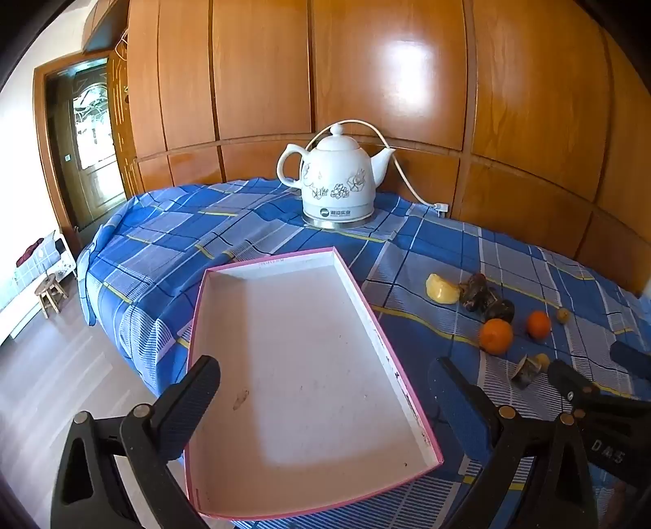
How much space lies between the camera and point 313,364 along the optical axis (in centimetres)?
23.7

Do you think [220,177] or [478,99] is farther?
[220,177]

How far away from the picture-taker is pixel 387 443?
0.17 metres

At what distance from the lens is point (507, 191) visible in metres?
0.43

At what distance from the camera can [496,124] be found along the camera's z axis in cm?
35.9

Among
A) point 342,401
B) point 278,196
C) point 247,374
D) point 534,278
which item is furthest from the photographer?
point 278,196

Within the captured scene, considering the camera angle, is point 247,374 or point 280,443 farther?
point 247,374

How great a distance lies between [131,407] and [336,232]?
952 millimetres

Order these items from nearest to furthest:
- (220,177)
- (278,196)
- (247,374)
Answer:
1. (247,374)
2. (278,196)
3. (220,177)

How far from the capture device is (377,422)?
0.19m

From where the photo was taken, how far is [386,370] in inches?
8.81

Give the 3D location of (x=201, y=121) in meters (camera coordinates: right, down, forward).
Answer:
(-0.442, -0.584, 0.682)

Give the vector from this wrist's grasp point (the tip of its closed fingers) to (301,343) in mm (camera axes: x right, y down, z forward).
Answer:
(-23, 28, 127)

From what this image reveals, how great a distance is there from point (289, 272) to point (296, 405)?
0.646 ft

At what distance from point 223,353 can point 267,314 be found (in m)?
0.07

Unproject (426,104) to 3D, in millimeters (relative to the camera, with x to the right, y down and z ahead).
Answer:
(227, -394, 413)

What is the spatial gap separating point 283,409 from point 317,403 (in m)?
0.03

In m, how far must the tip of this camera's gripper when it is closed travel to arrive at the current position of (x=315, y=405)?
0.10

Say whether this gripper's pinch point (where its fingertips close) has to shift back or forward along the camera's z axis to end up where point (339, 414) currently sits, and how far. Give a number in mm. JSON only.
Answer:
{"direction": "forward", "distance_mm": 65}

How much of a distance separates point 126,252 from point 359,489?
628mm

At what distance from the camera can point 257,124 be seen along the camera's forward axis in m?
0.62

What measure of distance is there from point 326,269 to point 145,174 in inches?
51.49

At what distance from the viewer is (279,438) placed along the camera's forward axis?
178 mm

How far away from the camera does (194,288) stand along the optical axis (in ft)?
1.01

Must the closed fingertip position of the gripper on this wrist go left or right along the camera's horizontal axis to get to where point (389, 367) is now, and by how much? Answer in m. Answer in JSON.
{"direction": "right", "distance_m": 0.061}

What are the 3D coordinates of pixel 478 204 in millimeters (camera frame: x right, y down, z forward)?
(365, -187, 489)

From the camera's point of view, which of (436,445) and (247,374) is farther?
(247,374)
